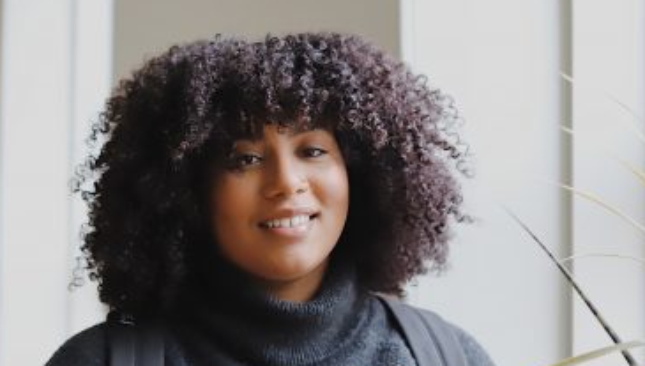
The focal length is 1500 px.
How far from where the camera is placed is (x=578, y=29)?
2.25 meters

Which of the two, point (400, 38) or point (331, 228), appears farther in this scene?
point (400, 38)

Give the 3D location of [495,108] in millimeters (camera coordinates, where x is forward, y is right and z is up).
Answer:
(2246, 254, 109)

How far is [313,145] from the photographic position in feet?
5.50

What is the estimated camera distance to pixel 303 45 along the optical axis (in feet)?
5.61

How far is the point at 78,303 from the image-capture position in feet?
14.0

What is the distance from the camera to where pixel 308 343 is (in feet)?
5.43

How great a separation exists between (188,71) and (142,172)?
129 mm

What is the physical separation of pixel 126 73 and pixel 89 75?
129 cm

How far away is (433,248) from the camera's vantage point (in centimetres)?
180

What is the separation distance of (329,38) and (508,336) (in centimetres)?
66

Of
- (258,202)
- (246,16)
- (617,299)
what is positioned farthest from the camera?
(246,16)

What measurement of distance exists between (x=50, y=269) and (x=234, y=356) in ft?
8.77

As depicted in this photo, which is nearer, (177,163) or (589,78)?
(177,163)

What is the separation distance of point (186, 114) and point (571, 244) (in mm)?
758

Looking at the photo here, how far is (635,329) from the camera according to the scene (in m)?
2.19

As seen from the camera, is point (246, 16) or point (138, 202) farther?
point (246, 16)

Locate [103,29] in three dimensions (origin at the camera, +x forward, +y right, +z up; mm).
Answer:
(4512, -659, 463)

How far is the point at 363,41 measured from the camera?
1782mm

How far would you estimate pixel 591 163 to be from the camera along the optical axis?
2.23 m

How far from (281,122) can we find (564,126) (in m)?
0.73

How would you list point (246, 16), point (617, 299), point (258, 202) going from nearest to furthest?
1. point (258, 202)
2. point (617, 299)
3. point (246, 16)

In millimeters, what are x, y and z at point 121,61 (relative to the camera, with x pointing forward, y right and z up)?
(3229, -434, 263)
